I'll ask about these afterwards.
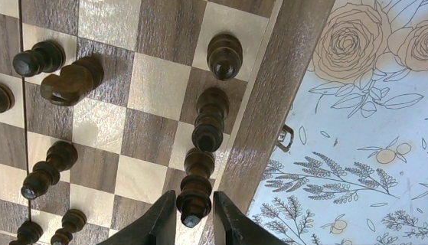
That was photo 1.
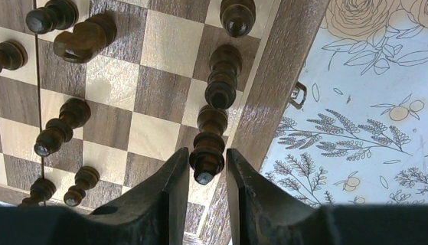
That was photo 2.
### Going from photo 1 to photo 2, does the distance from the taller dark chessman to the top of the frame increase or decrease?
decrease

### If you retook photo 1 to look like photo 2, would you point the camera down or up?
down

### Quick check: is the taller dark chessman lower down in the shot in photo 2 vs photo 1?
no

